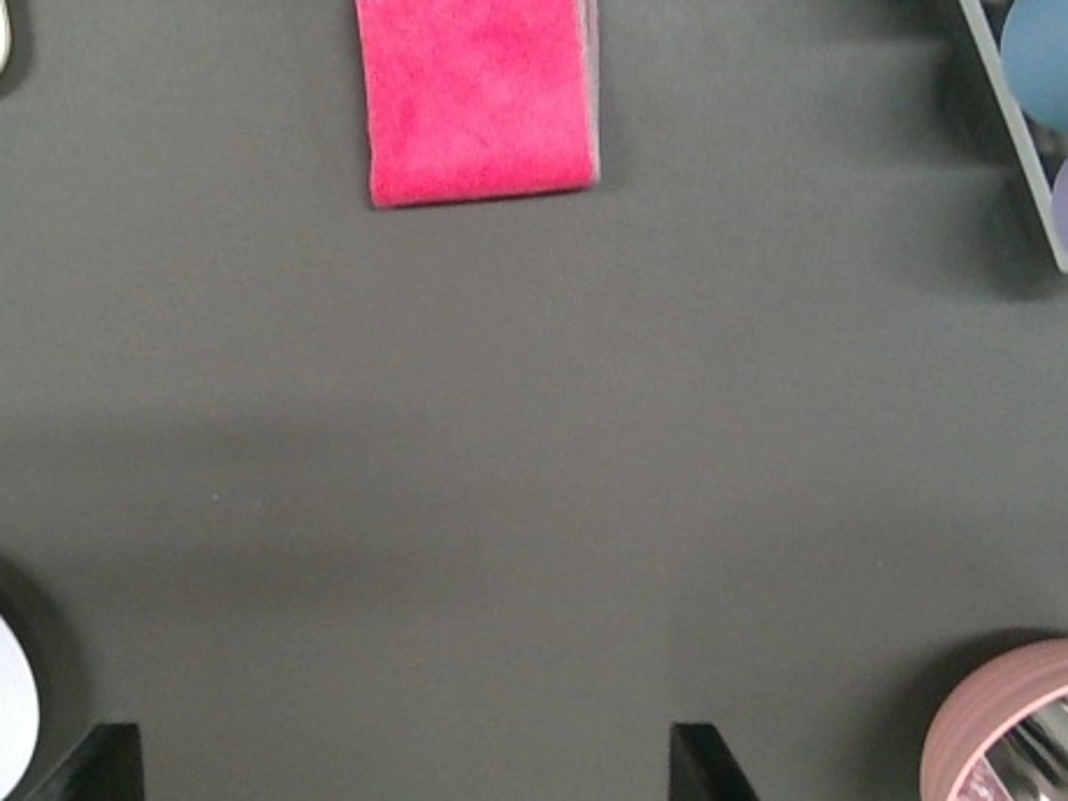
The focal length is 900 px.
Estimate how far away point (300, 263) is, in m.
0.505
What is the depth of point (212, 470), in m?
0.541
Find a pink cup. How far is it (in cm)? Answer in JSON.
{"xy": [1032, 676], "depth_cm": 48.7}
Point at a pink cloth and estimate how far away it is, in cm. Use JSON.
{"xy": [479, 38], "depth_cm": 45.6}
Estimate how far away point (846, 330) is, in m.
0.505
